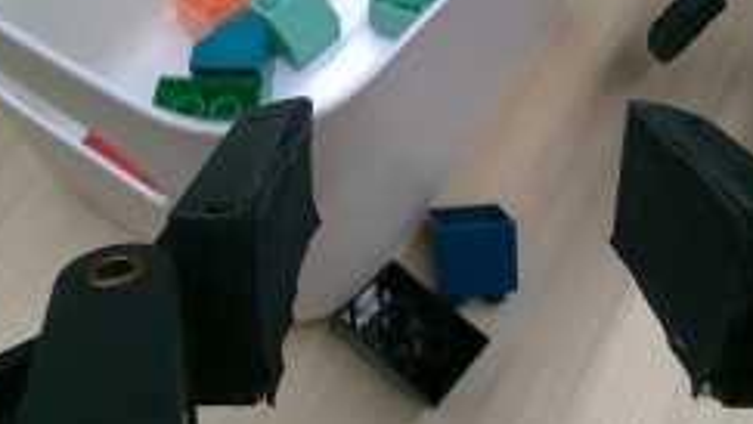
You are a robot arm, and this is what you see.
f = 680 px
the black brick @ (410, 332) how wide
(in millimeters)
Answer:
33 millimeters or so.
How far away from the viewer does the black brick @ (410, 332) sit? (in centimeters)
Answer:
Roughly 24.5 centimeters from the viewpoint.
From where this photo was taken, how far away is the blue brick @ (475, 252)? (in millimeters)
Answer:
Estimated at 261 millimeters.
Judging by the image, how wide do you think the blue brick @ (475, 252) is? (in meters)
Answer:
I'd put it at 0.032 meters.
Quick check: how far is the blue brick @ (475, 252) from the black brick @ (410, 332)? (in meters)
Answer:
Around 0.040 meters.
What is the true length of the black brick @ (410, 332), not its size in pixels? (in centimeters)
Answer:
Estimated 4.7 centimeters.
